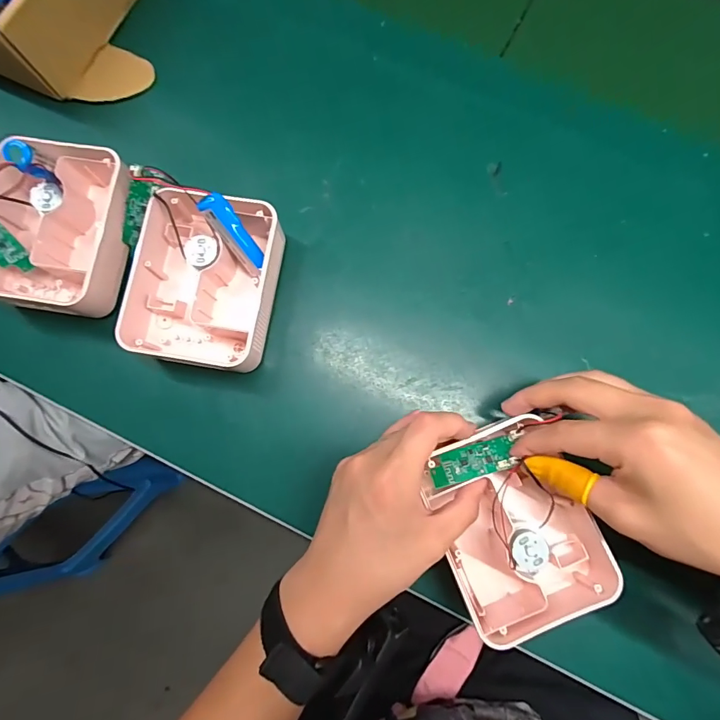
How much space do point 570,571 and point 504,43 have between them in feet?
1.50

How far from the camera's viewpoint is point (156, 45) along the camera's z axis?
0.39 meters

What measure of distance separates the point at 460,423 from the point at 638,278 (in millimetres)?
212

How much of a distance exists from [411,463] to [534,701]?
0.29 m

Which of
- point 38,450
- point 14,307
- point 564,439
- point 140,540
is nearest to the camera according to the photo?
point 564,439

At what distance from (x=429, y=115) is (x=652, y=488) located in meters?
0.34

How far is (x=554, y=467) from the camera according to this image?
0.26 m

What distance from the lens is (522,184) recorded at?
0.36m

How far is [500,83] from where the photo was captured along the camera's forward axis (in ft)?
1.26

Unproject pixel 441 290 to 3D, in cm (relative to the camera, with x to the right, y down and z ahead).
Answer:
(6.7, -5.8, 34.9)

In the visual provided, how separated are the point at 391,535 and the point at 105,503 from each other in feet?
3.18

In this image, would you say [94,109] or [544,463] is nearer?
[544,463]

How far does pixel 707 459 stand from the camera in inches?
8.25

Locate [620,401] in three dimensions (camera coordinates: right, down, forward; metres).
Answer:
(0.147, 0.023, 0.239)

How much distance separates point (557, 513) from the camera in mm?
315

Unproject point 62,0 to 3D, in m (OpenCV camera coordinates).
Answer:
(-0.241, -0.291, 0.343)

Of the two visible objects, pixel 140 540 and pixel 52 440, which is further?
pixel 140 540

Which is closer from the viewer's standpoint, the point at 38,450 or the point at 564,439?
the point at 564,439

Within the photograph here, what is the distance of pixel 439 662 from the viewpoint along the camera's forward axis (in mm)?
384

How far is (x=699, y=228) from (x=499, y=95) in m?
0.21

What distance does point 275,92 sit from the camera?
1.250ft

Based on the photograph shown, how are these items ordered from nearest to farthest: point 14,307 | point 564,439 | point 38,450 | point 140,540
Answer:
point 564,439 < point 14,307 < point 38,450 < point 140,540

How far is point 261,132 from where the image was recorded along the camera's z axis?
373 mm
